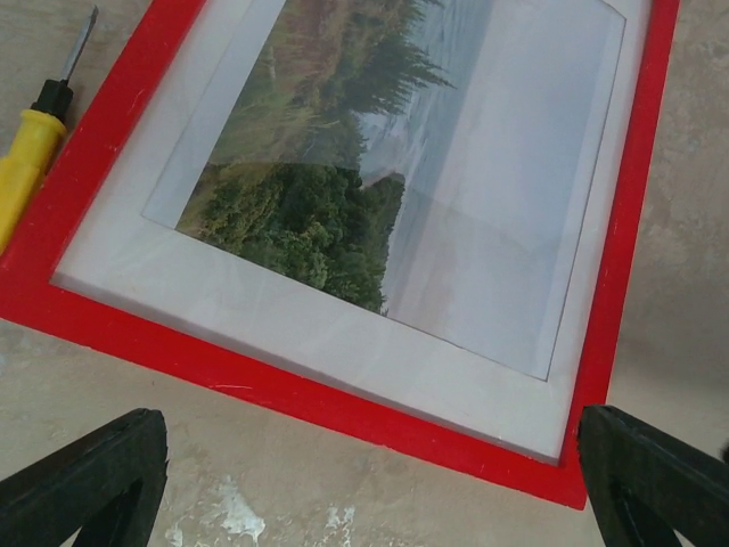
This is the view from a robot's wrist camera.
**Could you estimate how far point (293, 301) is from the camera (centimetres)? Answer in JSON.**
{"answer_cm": 24.5}

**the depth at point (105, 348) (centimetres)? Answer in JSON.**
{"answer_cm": 21.0}

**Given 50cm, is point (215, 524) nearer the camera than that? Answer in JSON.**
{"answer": true}

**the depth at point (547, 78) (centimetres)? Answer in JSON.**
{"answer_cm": 33.3}

